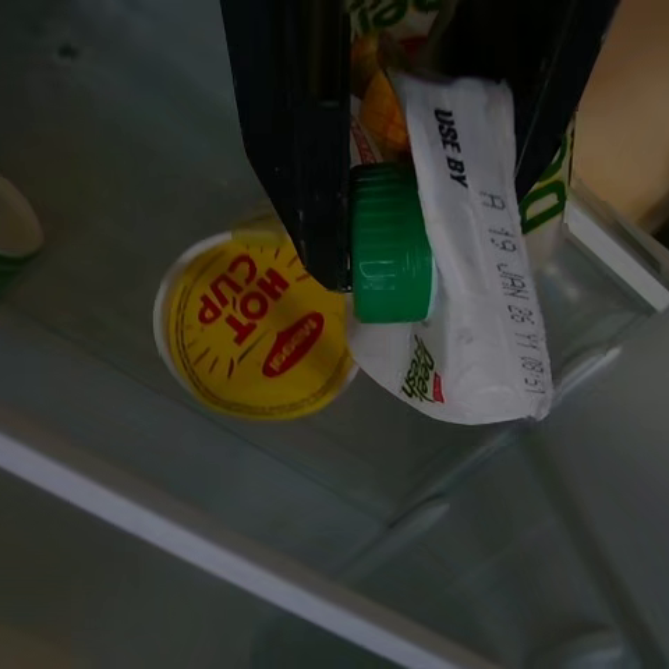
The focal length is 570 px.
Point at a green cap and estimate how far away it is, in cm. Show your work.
Pixel: (390, 259)
Opposite edges: (393, 162), (393, 322)
Span in pixels = 322 − 162 = 160 px
Real span ≈ 2.4 cm
Depth = focal length × real span ÷ span in pixels = 570 × 2.4 ÷ 160 = 8.6 cm
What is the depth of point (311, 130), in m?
0.071
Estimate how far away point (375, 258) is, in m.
0.081
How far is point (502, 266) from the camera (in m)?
0.075
